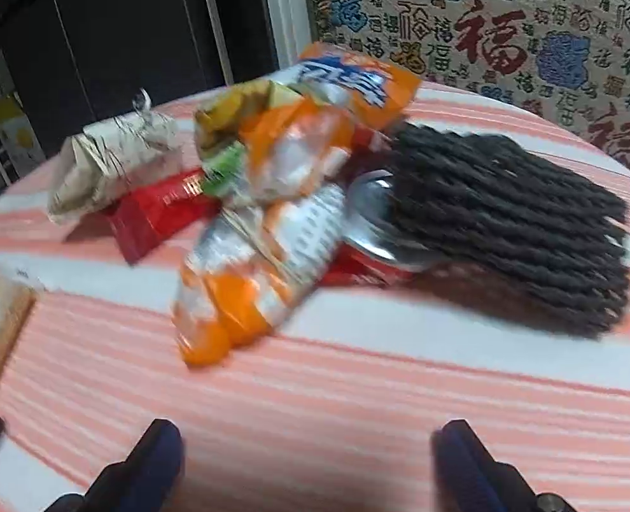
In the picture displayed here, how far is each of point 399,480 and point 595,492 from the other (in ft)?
0.228

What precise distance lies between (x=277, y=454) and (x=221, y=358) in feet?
0.138

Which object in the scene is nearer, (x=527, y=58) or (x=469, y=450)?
(x=469, y=450)

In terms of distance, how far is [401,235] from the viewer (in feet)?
0.490

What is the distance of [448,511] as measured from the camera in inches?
3.66

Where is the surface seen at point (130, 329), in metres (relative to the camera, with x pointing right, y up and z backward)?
(-0.080, -0.030, -0.155)

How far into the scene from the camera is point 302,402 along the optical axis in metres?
0.124

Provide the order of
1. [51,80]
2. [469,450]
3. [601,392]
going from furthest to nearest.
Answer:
[51,80] > [601,392] > [469,450]

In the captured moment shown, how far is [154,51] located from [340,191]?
0.642 m

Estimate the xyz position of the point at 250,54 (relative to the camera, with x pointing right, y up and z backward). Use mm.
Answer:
(-106, 348, -601)

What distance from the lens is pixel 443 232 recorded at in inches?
5.05

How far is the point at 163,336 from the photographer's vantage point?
0.150m

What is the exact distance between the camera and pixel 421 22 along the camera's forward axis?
0.521 m

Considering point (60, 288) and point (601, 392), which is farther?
point (60, 288)

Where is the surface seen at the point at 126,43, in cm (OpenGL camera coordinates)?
(-34.8, 41.7, -60.5)

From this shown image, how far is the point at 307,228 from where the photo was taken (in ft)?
0.468

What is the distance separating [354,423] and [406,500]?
0.101 feet

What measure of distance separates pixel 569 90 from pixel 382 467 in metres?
0.626

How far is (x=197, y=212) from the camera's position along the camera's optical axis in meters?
0.203

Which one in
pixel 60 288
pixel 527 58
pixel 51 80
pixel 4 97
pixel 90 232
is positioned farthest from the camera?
pixel 4 97

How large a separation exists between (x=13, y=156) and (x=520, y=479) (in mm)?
1935

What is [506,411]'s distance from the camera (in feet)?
0.369

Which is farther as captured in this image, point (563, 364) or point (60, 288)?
point (60, 288)
